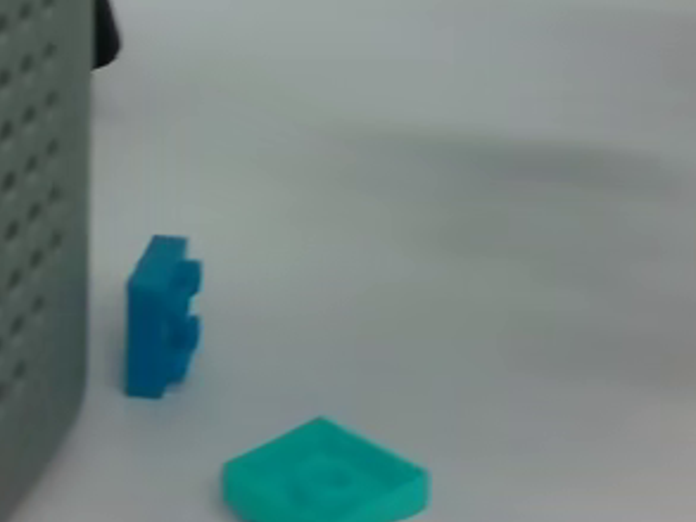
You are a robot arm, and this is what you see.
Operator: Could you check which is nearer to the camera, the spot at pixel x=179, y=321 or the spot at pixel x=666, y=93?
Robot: the spot at pixel x=179, y=321
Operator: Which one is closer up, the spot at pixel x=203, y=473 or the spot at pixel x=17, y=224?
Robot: the spot at pixel x=17, y=224
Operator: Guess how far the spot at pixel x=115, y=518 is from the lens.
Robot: 12.2 inches
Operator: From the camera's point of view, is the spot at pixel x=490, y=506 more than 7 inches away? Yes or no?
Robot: yes
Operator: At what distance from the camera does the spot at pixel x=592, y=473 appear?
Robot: 13.5 inches
